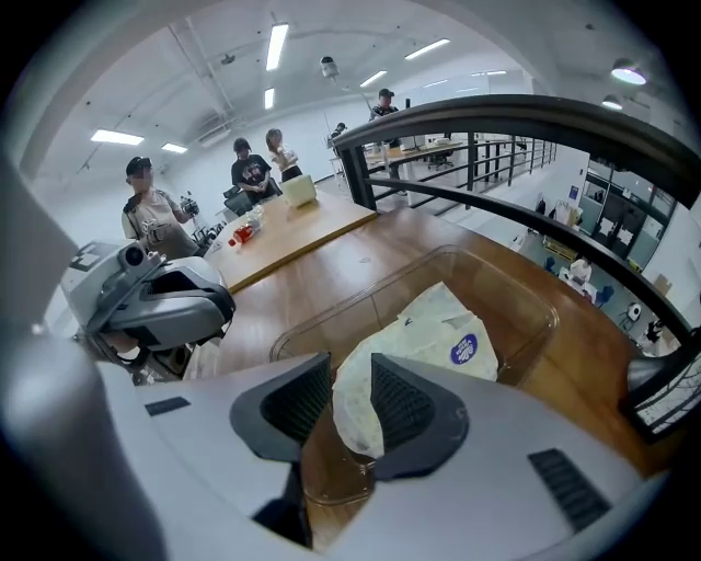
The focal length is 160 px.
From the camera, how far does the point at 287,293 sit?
33.9 centimetres

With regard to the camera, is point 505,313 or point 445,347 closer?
point 445,347

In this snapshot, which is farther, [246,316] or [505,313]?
[246,316]

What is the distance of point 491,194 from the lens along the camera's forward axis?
1.615 m

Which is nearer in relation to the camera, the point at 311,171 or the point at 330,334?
the point at 330,334

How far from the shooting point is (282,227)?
2.008 ft

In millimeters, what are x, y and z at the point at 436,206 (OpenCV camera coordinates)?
(944, -766, 1668)

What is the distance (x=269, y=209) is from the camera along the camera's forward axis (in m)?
0.945

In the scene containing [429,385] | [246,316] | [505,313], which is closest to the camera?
[429,385]

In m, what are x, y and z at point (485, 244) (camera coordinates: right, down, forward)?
(0.262, -0.059, 0.272)

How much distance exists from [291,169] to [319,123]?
10.031 feet

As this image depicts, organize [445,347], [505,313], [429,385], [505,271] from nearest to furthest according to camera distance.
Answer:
[429,385] → [445,347] → [505,313] → [505,271]

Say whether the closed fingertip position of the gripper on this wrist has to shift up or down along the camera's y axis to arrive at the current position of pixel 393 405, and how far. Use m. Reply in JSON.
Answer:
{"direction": "down", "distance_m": 0.023}

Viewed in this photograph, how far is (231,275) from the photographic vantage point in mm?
452

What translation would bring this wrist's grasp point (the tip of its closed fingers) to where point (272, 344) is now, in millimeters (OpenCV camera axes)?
(-128, 65, 146)

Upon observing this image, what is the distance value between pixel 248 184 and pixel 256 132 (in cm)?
339.7

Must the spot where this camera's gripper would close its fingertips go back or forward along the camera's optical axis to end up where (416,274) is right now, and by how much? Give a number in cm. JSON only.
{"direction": "forward", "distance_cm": 17.1}

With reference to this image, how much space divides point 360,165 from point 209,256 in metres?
0.881

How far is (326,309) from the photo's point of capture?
27.7 cm

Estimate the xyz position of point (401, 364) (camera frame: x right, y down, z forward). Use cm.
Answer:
(2.9, 5.3, 8.9)

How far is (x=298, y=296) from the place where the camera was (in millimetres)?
322

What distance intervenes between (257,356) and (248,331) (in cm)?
7.2

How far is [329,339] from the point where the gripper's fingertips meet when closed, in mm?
145

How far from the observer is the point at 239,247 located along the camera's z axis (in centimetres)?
62.0

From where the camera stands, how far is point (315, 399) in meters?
0.081

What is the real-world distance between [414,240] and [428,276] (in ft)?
0.368

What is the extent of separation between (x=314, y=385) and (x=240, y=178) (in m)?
2.419
